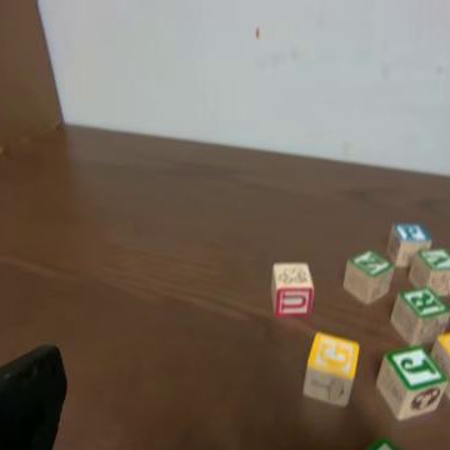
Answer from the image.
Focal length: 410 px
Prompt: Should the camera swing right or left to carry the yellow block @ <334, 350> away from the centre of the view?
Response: Left

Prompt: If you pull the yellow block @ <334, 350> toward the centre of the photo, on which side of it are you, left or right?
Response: Left

